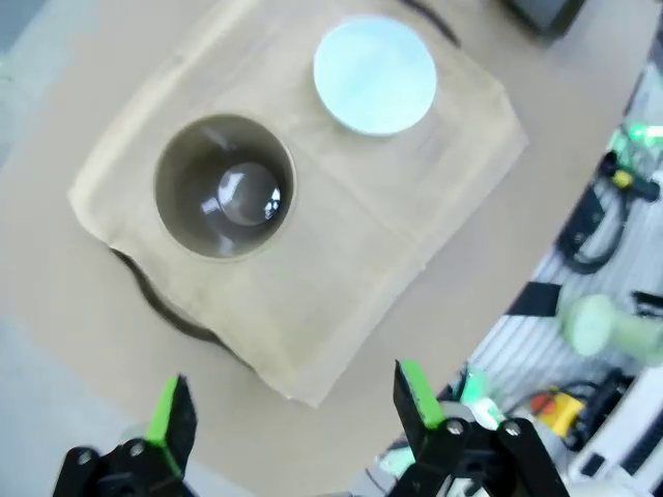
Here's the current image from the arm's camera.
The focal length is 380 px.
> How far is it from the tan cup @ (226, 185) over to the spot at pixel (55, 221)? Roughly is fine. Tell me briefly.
Somewhere around 21 centimeters.
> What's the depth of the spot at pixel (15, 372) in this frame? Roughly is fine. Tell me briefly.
Depth: 47 centimeters.
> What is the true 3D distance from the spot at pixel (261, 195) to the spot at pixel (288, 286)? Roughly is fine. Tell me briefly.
Approximately 10 centimeters.
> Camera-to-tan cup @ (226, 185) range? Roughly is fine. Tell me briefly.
36 centimeters.
